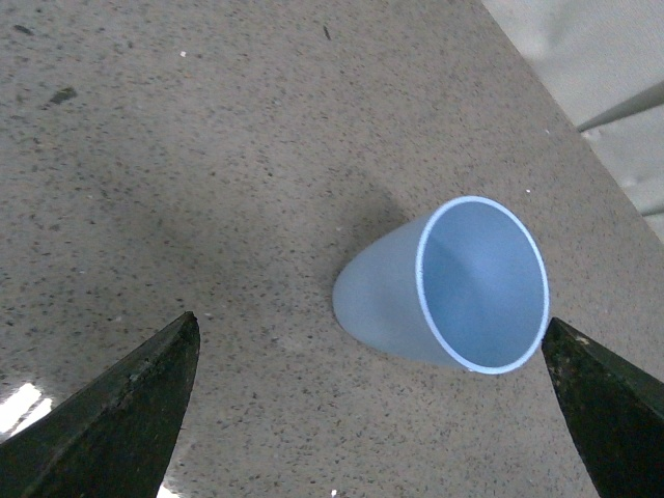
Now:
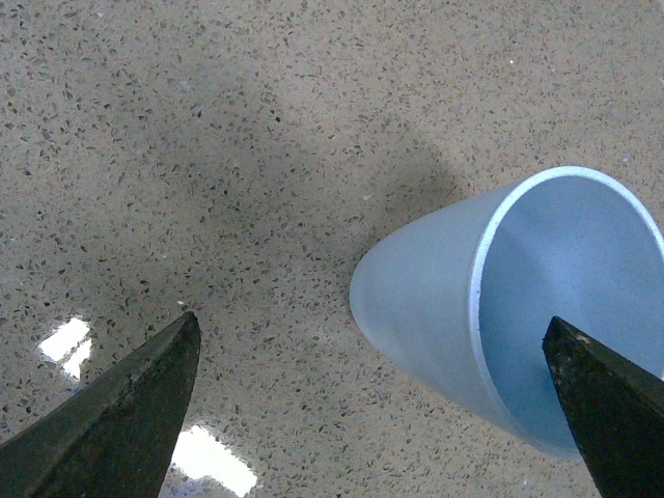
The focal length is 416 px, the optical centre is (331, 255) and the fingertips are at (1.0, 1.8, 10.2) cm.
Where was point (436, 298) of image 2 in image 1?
[398, 290]
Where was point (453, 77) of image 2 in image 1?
[395, 137]
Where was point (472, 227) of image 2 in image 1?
[411, 242]
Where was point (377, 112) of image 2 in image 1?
[341, 165]
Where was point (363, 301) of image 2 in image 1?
[346, 304]
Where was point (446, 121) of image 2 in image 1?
[393, 169]
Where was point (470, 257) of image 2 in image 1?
[413, 264]
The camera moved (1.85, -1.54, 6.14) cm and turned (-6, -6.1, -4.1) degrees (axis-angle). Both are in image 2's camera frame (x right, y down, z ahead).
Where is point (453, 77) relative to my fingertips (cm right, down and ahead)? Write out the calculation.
In image 1: (395, 137)
Lens distortion: small
Corrected for the turn = (395, 137) rotated by (6, 6.1, 4.1) degrees = (455, 92)
Shift in y = 92 − 77 = 15 px
Pixels from centre = 92 − 255 = -163 px
Depth = (focal length × move down − pixels from centre × move ahead) ÷ shift = (416 × (-1.54) − (-163) × 6.14) ÷ 15 = (-640.64 − (-1000.82)) ÷ 15 = 360.18 ÷ 15 = 24.0 cm
Right of the camera = (x − centre x) × depth ÷ focal length = (453 − 331) × 24.0 ÷ 416 = 7.0 cm
Down from the camera = (y − centre y) × depth ÷ focal length = (77 − 255) × 24.0 ÷ 416 = -10.3 cm
From the fingertips = (right, down, depth) − fingertips = (7.0, -10.3, 24.0) − (1.0, 1.8, 10.2) = (6.0, -12.1, 13.8) cm
Would closing now pinch that exact spot? no
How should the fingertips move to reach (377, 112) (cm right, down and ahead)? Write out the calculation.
In image 1: (341, 165)
Lens distortion: small
Corrected for the turn = (341, 165) rotated by (6, 6.1, 4.1) degrees = (395, 120)
Shift in x = 395 − 377 = 18 px
Pixels from centre = 395 − 331 = 64 px
Depth = (focal length × move right − pixels from centre × move ahead) ÷ shift = (416 × 1.85 − 64 × 6.14) ÷ 18 = (769.6 − 392.96) ÷ 18 = 376.64 ÷ 18 = 20.9 cm
Right of the camera = (x − centre x) × depth ÷ focal length = (377 − 331) × 20.9 ÷ 416 = 2.3 cm
Down from the camera = (y − centre y) × depth ÷ focal length = (112 − 255) × 20.9 ÷ 416 = -7.2 cm
From the fingertips = (right, down, depth) − fingertips = (2.3, -7.2, 20.9) − (1.0, 1.8, 10.2) = (1.3, -9.0, 10.7) cm
Would closing now pinch that exact spot? no
